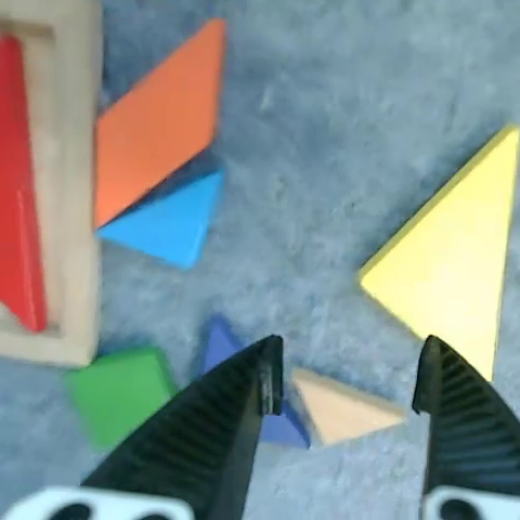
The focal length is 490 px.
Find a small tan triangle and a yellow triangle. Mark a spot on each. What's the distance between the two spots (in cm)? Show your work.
Small tan triangle: pixel (345, 408), depth ≈ 18.4 cm
Yellow triangle: pixel (452, 265), depth ≈ 16.5 cm
Offset in the image plane ≈ 6.4 cm
Depth offset = 18.4 - 16.5 = 1.9 cm
Straight-line distance = √(offset in the image plane² + depth offset²) = √(6.4² + 1.9²) = 6.7 cm
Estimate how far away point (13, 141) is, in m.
0.150
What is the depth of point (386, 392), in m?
0.192
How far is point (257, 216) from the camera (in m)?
0.168
